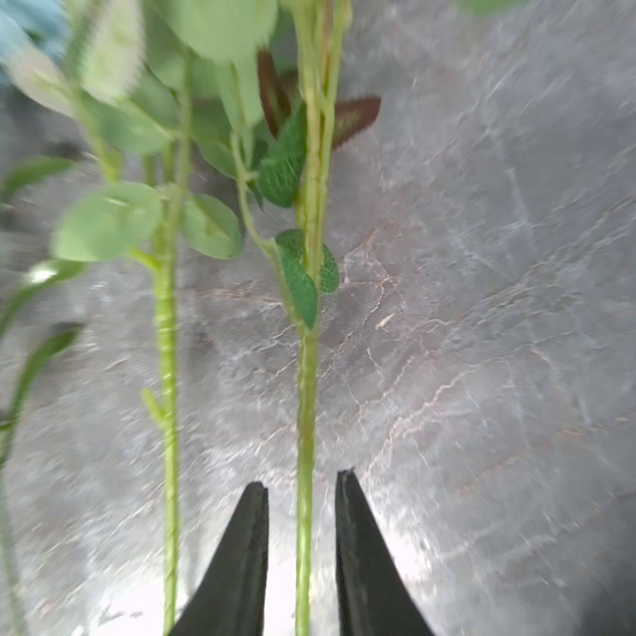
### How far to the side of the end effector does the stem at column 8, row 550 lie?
12.2 centimetres to the left

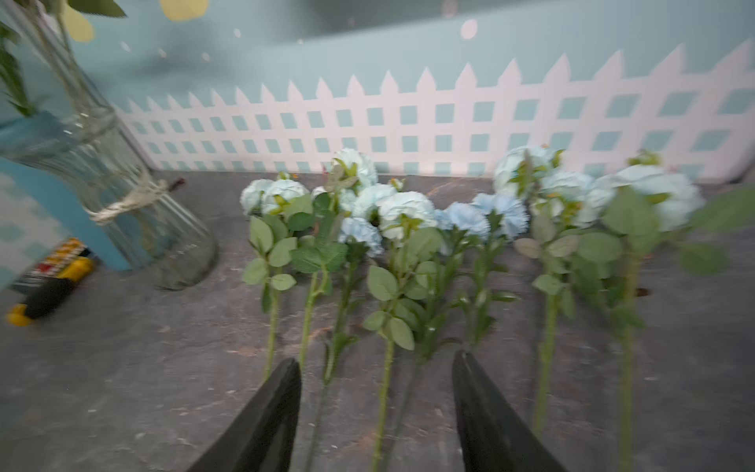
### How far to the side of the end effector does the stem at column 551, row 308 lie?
17.6 centimetres to the right

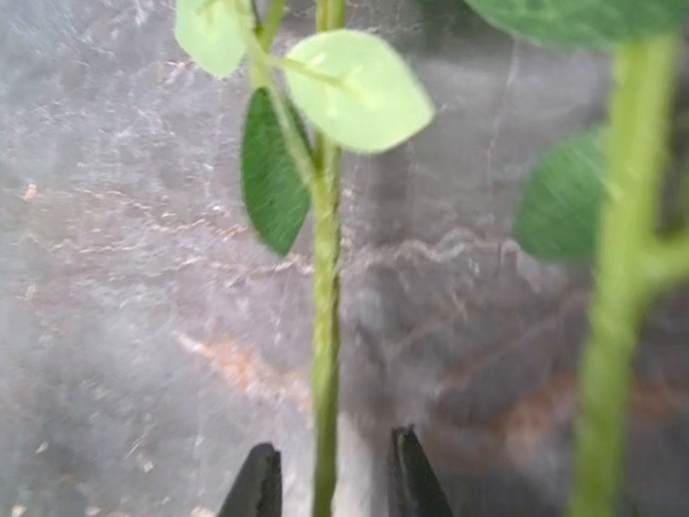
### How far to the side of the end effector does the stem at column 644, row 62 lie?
3.8 centimetres to the right

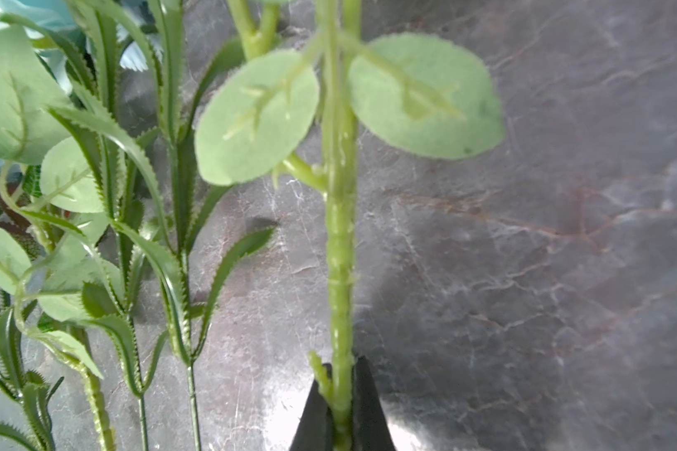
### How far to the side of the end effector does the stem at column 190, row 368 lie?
6.8 centimetres to the left

